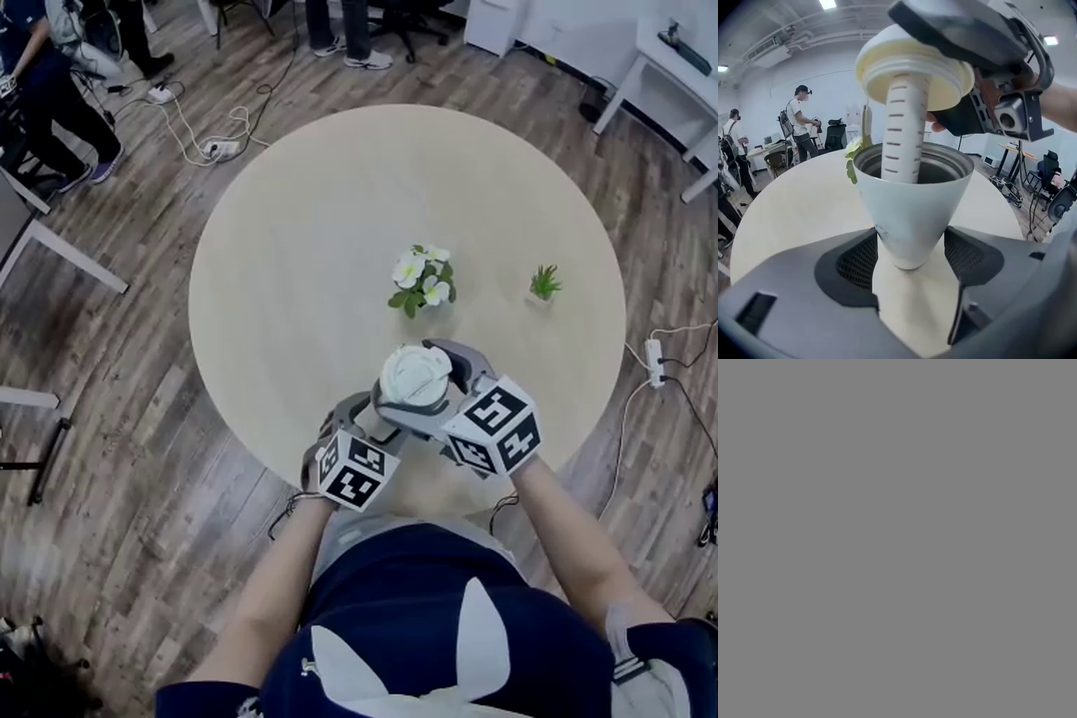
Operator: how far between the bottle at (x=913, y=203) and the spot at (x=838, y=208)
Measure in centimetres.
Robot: 27.3 centimeters
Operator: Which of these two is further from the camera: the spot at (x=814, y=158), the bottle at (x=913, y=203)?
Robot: The spot at (x=814, y=158)
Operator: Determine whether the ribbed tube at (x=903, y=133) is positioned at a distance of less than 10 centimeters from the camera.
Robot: Yes
